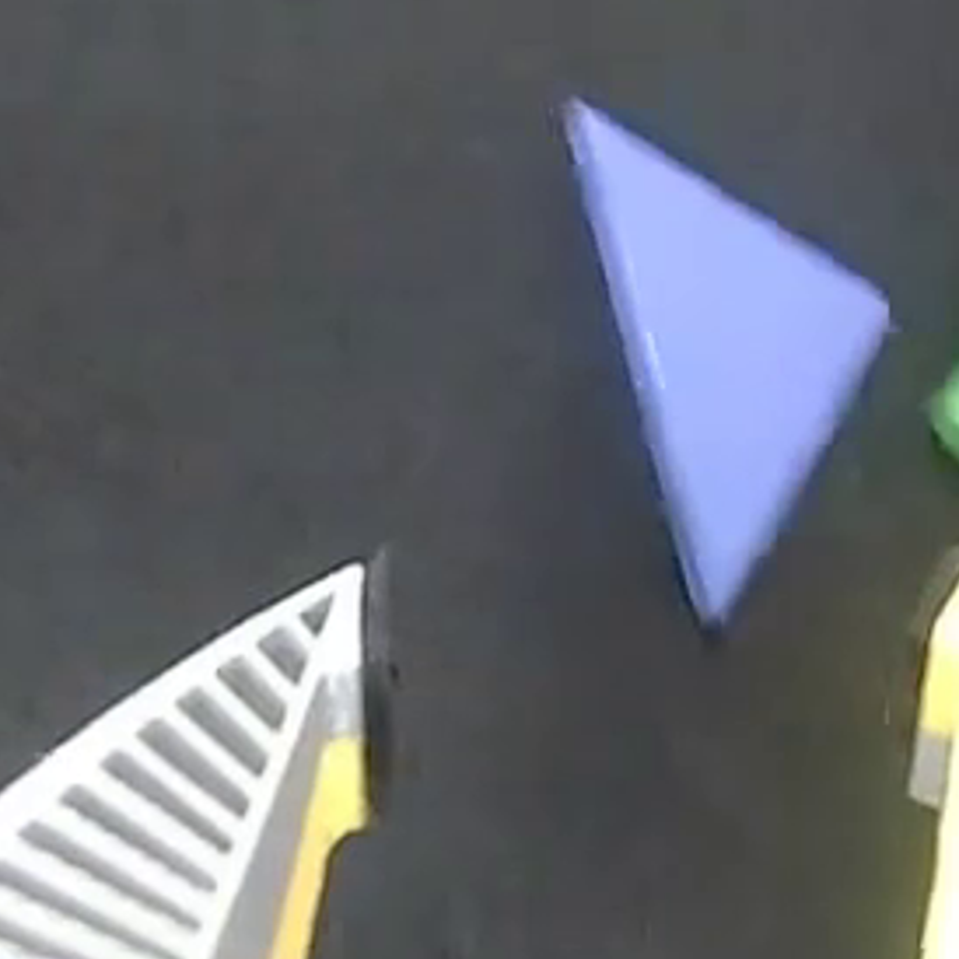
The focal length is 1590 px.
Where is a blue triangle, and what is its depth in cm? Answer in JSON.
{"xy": [750, 334], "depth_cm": 20.1}
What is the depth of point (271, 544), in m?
0.19
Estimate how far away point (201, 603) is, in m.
0.19
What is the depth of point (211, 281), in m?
0.19
